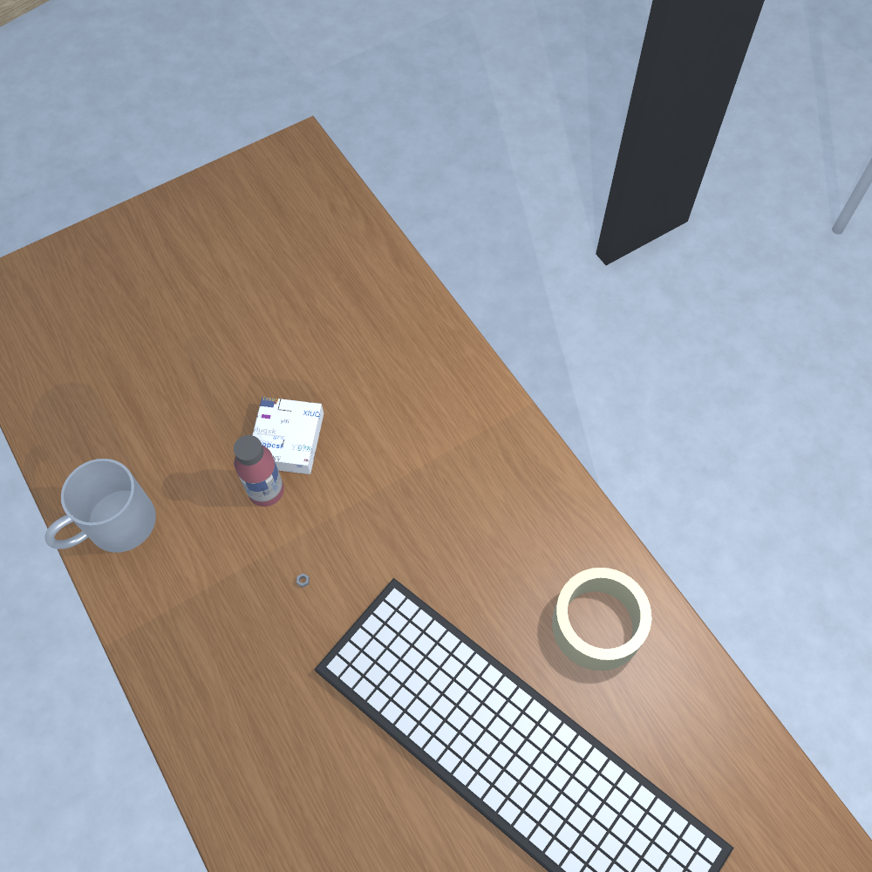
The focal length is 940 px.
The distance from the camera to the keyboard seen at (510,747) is 0.953 m.
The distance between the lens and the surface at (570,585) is 0.997 m.
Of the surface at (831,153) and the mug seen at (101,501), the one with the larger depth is the surface at (831,153).
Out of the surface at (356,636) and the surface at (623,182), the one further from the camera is the surface at (623,182).
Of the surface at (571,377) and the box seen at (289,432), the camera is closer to the box seen at (289,432).
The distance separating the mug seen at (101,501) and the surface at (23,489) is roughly 1.165 m.
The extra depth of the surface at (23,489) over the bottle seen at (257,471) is 1.106 m.
